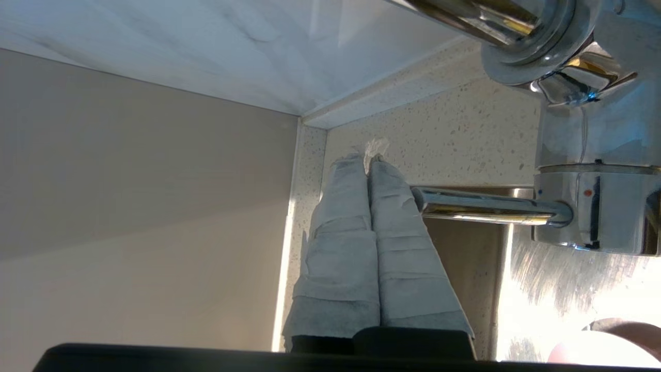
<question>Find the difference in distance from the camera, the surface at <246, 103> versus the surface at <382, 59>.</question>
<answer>20.1 cm</answer>
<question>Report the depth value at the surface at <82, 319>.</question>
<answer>44.2 cm</answer>
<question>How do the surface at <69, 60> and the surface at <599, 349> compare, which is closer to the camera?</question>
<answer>the surface at <599, 349></answer>
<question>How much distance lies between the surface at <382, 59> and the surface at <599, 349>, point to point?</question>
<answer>36.9 cm</answer>
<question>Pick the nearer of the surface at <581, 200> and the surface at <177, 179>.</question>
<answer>the surface at <581, 200></answer>
